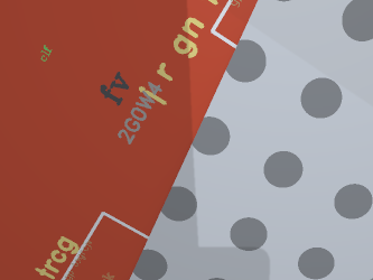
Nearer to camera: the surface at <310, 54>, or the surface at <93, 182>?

the surface at <310, 54>

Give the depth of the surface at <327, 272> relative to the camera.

approx. 10.5 inches

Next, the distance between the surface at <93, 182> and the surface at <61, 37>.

approx. 3.0 inches

